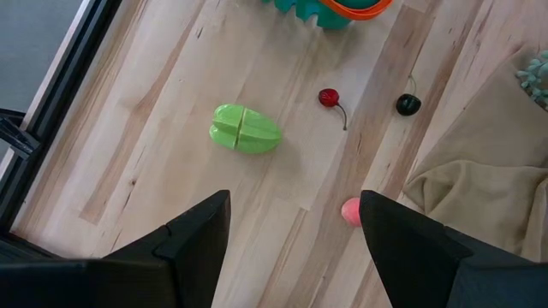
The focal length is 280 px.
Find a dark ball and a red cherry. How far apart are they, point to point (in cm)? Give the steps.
Dark ball: pixel (408, 105), depth ≈ 31.2 cm
Red cherry: pixel (328, 97), depth ≈ 31.6 cm
Difference in the image plane ≈ 9.0 cm
Depth difference = 31.6 - 31.2 = 0.4 cm
Distance = sqrt(difference in the image plane^2 + depth difference^2) = sqrt(9.0^2 + 0.4^2) = 9.0 cm
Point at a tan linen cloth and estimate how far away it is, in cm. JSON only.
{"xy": [476, 186], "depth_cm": 30.7}
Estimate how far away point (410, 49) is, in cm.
33.2
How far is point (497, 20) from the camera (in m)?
0.33
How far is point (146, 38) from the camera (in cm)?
33.7
